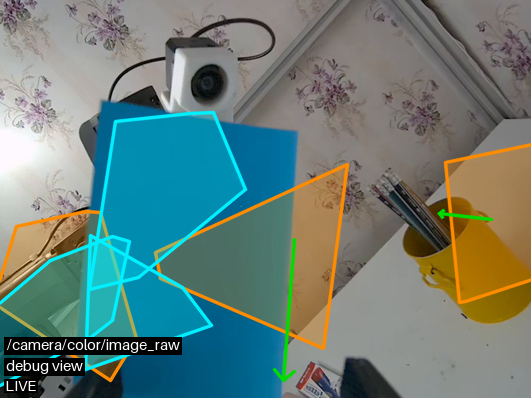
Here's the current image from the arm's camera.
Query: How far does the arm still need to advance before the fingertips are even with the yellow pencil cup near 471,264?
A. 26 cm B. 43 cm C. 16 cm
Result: A
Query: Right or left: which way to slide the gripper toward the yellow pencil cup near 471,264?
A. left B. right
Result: B
